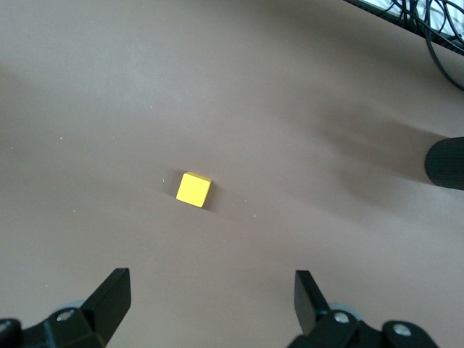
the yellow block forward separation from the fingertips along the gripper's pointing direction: 34.5 centimeters
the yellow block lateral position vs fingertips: 5.8 centimeters to the left
